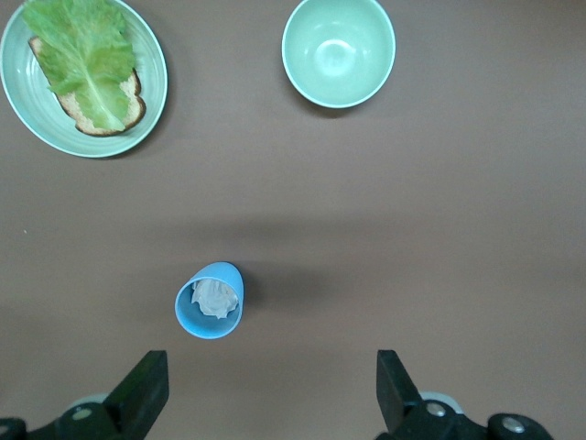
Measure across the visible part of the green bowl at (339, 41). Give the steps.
Physical span: about 13.5 cm
Opposite edges: (282, 54), (395, 54)
Apparent span = 395 - 282 = 113 px
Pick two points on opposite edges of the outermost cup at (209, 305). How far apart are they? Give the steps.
Physical span: about 9.1 cm
Opposite edges: (209, 265), (209, 338)
Apparent span = 338 - 265 = 73 px
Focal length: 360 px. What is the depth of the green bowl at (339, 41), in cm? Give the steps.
Depth = focal length * physical span / apparent span = 360 * 13.5 / 113 = 43.0 cm
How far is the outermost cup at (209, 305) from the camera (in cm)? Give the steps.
Depth = focal length * physical span / apparent span = 360 * 9.1 / 73 = 44.9 cm
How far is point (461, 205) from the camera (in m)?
0.516
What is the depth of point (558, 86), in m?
0.491
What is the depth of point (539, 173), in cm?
51.3
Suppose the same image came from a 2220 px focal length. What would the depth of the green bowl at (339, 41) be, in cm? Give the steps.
Depth = focal length * physical span / apparent span = 2220 * 13.5 / 113 = 265.2 cm
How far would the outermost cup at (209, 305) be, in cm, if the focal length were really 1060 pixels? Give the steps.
Depth = focal length * physical span / apparent span = 1060 * 9.1 / 73 = 132.1 cm
